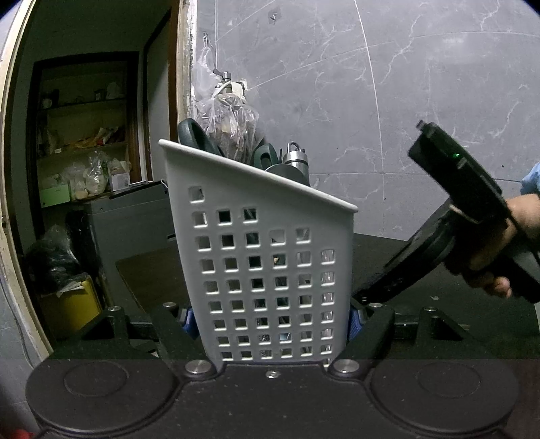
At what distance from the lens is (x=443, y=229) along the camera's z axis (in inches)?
5.42

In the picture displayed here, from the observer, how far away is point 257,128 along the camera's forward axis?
0.646 m

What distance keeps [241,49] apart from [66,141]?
1594mm

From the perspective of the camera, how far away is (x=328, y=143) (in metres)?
0.585

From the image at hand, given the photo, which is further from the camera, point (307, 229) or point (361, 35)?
point (361, 35)

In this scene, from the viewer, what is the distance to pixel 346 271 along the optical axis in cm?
10.6

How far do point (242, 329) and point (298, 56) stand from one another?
27.73 inches

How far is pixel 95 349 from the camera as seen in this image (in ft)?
0.185

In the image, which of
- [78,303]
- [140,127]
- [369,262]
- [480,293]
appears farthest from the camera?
[140,127]

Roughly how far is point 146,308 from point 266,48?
775mm

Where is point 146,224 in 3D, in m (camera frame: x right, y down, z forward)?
(-0.601, -0.041, 1.109)

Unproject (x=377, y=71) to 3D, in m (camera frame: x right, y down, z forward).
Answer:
(0.231, -0.355, 0.436)

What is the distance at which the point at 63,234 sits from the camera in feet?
4.237

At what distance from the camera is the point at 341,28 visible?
17.84 inches

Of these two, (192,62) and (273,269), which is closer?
(273,269)

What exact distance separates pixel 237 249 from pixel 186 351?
0.046 metres

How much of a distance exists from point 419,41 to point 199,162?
556mm

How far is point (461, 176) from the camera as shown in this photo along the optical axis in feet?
0.382

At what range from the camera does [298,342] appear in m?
0.114

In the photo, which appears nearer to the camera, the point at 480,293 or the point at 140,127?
the point at 480,293

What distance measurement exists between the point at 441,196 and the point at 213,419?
1.726ft

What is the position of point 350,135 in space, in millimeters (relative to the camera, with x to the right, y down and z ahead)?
(180, -227, 536)

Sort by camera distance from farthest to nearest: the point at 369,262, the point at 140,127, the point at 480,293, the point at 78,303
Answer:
the point at 140,127 → the point at 78,303 → the point at 369,262 → the point at 480,293
